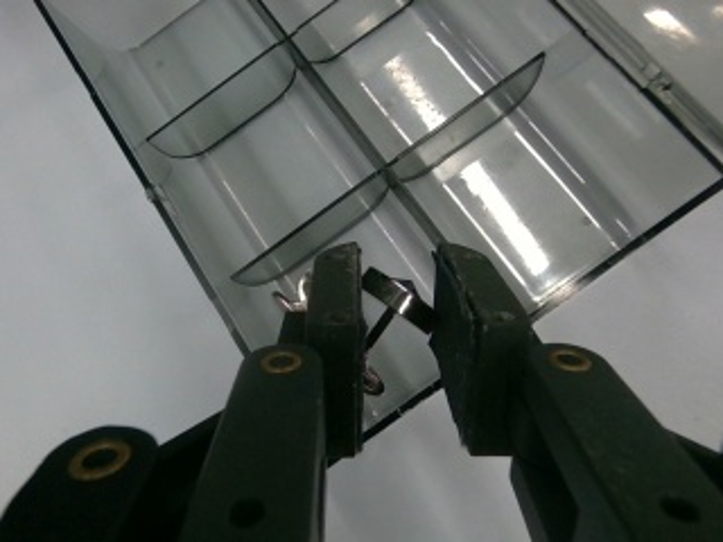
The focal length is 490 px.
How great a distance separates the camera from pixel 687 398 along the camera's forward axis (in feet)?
0.475

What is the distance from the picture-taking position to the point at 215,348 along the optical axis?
6.92 inches

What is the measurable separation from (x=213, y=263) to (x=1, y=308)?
0.096 metres

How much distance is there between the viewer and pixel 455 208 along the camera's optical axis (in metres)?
0.167

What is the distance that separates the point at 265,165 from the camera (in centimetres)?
18.3

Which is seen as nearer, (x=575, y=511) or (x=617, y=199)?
(x=575, y=511)

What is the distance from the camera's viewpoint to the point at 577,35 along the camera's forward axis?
16.6 centimetres

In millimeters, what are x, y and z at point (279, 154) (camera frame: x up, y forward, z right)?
(43, 183, -31)

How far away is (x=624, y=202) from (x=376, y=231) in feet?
0.269

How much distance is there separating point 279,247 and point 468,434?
8.9cm

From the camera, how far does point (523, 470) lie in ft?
0.243

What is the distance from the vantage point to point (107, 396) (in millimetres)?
180

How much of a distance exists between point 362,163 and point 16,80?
0.162m

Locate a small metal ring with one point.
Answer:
[389, 296]

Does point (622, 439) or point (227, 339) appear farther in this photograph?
point (227, 339)

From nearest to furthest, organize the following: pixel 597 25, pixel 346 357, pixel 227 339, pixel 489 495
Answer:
pixel 346 357 < pixel 597 25 < pixel 489 495 < pixel 227 339

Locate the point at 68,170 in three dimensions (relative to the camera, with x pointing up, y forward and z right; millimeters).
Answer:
(41, 202, -120)

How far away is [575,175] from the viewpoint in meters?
0.161
